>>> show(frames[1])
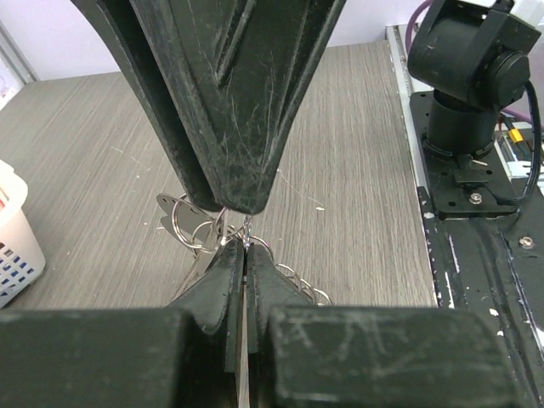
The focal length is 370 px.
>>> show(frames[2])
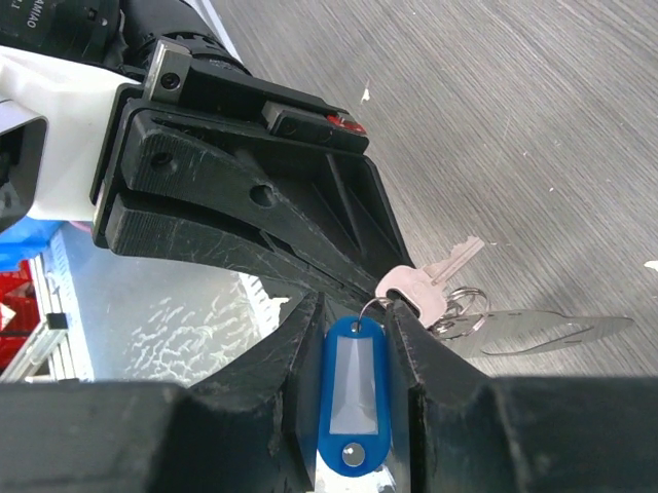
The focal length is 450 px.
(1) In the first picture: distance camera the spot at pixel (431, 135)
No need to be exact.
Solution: The z-distance from the camera to the spot at pixel (431, 135) is 0.39 meters.
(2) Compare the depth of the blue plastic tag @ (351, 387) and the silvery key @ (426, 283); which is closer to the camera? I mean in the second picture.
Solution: Looking at the blue plastic tag @ (351, 387) and the silvery key @ (426, 283), the camera sits closer to the blue plastic tag.
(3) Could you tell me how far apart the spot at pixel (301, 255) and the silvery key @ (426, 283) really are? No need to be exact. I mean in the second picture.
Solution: The vector from the spot at pixel (301, 255) to the silvery key @ (426, 283) has a length of 0.05 meters.
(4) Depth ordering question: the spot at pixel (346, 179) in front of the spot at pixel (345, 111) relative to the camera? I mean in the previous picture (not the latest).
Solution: Yes.
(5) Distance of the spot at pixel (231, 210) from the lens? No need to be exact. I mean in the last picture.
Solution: Measured from the camera, the spot at pixel (231, 210) is 0.15 meters away.
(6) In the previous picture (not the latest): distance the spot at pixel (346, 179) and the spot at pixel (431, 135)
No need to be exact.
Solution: The spot at pixel (431, 135) lies at a distance from the spot at pixel (346, 179) of about 0.10 meters.
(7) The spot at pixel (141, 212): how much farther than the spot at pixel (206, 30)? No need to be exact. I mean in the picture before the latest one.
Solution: Along the depth axis, the spot at pixel (141, 212) lies beyond the spot at pixel (206, 30) by 0.33 meters.
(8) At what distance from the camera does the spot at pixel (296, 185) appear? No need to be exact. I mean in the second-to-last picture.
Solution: The spot at pixel (296, 185) is at a depth of 0.41 meters.
